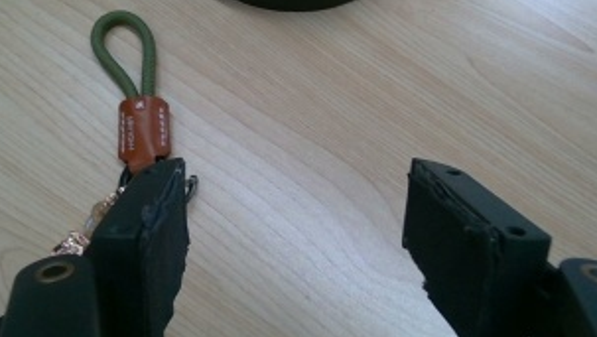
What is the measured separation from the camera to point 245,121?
225 mm

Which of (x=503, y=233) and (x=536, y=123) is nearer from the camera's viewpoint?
(x=503, y=233)

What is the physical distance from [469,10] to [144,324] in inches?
10.42

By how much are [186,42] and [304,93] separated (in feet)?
0.242

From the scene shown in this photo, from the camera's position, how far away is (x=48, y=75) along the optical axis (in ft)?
0.729

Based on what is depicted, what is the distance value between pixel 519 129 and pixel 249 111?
5.72 inches

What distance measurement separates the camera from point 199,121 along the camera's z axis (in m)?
0.222

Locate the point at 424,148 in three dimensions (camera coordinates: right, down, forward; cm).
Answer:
(6.5, -1.0, 23.0)

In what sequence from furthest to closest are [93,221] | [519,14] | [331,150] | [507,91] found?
[519,14]
[507,91]
[331,150]
[93,221]

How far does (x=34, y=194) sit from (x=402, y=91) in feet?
0.653

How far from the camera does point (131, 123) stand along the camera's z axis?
205mm

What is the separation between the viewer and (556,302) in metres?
0.070

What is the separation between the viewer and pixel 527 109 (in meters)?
0.245

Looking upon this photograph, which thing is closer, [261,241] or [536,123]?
[261,241]

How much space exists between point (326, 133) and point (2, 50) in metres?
0.187

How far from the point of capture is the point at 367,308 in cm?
19.8

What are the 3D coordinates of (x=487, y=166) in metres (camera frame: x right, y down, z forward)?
(0.097, -0.001, 0.230)

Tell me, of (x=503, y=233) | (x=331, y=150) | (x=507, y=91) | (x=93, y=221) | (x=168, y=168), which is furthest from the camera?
(x=507, y=91)

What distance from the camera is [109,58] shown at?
8.84 inches

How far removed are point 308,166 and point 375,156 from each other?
3.5cm

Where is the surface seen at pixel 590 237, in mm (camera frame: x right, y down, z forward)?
(142, 34, 222)

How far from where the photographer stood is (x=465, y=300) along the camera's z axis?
79mm

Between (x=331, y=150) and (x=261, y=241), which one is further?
(x=331, y=150)
